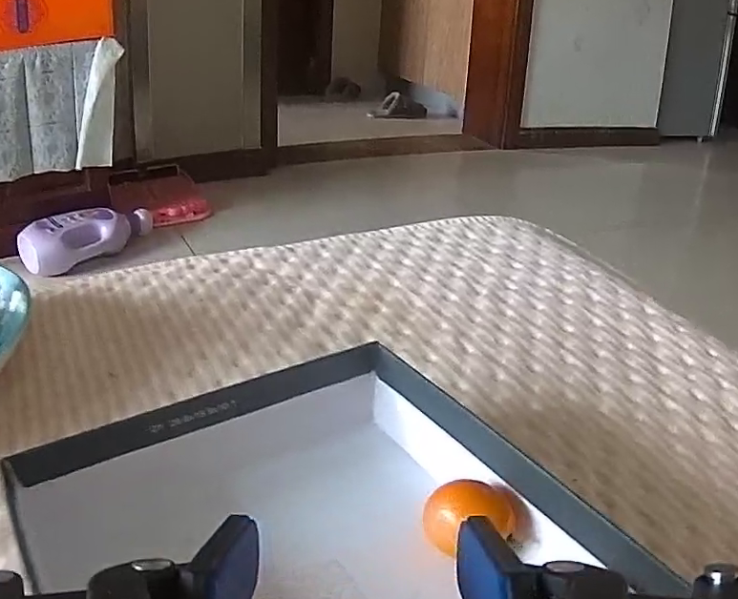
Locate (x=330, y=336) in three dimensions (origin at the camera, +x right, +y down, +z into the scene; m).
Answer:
(-0.022, 0.021, 0.417)

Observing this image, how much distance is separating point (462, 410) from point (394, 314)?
0.169m

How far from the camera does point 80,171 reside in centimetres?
160.4

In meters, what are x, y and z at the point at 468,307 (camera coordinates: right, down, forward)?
(0.063, 0.005, 0.455)

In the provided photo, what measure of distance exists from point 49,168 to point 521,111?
179.7cm

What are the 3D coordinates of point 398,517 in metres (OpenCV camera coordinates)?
(0.012, 0.088, 0.280)

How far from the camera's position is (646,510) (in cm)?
29.1

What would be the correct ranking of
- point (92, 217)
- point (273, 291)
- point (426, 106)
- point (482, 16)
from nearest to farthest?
1. point (273, 291)
2. point (92, 217)
3. point (482, 16)
4. point (426, 106)

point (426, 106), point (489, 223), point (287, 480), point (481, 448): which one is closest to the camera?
point (481, 448)

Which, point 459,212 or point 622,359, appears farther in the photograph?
point 459,212

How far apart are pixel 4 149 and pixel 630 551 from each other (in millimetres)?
1637

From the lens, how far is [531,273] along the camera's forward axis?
508mm

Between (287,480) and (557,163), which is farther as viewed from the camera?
(557,163)

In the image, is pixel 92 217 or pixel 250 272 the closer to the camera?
pixel 250 272

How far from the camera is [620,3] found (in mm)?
2642

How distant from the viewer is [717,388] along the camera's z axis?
380 millimetres

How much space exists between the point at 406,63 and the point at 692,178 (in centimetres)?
147.9

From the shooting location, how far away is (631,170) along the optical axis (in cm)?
270.5

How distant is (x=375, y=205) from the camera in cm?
210.0

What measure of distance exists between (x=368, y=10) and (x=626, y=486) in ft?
11.548

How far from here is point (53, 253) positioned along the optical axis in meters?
1.502

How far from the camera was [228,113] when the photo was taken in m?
2.122

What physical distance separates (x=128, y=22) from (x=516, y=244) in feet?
5.539
